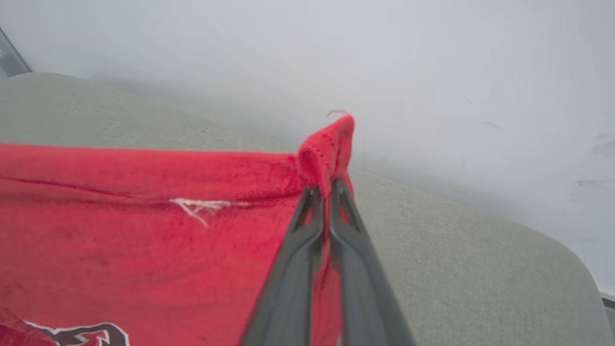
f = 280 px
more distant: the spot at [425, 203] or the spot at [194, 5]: The spot at [194, 5].
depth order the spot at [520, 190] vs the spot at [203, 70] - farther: The spot at [203, 70].
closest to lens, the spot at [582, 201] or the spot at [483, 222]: The spot at [483, 222].
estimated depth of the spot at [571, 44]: 331 mm.
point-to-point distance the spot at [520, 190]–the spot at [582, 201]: 106 mm.
